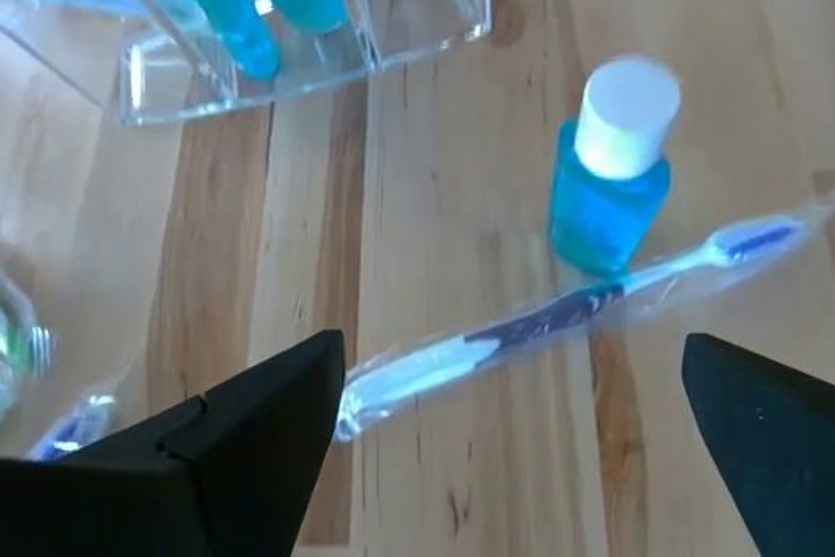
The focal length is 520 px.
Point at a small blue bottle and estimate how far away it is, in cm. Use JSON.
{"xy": [610, 173], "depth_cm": 13.7}
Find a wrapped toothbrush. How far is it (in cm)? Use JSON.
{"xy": [567, 312], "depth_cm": 19.7}
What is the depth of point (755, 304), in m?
0.20
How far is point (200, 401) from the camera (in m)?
0.07
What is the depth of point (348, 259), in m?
0.22
